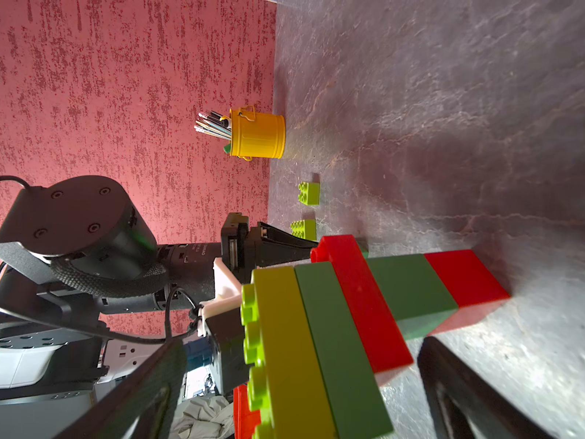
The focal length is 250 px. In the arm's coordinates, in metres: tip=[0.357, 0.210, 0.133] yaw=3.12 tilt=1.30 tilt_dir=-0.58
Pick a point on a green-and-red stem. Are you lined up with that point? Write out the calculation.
Green-and-red stem: pixel (410, 289)
Spot straight below the gripper: (514, 323)
Offset right in the image ≈ -0.008 m
Offset up in the image ≈ 0.018 m
Image right, in the arm's axes = (cos(yaw), sin(yaw)) = (cos(3.12), sin(3.12)) = (-1.000, 0.022)
Image up, in the arm's axes = (-sin(yaw), cos(yaw)) = (-0.022, -1.000)
Move = offset right × image right + offset up × image up = -0.008 × (-1.000, 0.022) + 0.018 × (-0.022, -1.000) = (0.008, -0.018) m
Goal = tip + move = (0.357, 0.210) + (0.008, -0.018) = (0.365, 0.192) m
Length of the move = √(0.008² + (-0.018)²) = 0.01970 m
Lined up (within 0.02 m)? 0.01970 < 0.02, so yes
